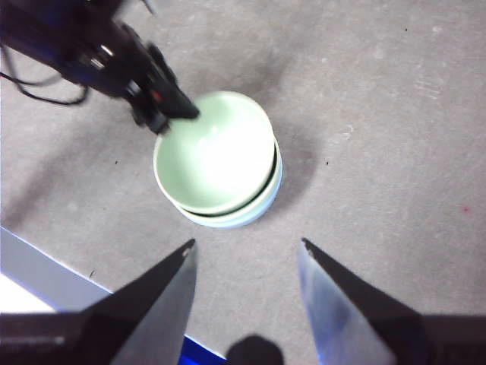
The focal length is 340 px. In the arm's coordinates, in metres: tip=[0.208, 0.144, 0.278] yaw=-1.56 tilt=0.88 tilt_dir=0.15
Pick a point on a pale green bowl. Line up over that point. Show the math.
Pale green bowl: at (213, 160)
Going straight down, the gripper lands at: (289, 324)
Error right in the image ≈ -0.072 m
Error up in the image ≈ 0.164 m
Image right, in the arm's axes = (cos(yaw), sin(yaw)) = (cos(-1.56), sin(-1.56)) = (0.011, -1.000)
Image up, in the arm's axes = (-sin(yaw), cos(yaw)) = (1.000, 0.011)
Move = error right × image right + error up × image up = -0.072 × (0.011, -1.000) + 0.164 × (1.000, 0.011) = (0.163, 0.074) m
Goal = tip + move = (0.208, 0.144) + (0.163, 0.074) = (0.371, 0.218) m
Length of the move = √(0.163² + 0.074²) = 0.179 m
Lined up before moving (within 0.02 m)? 0.179 ≥ 0.02, so no
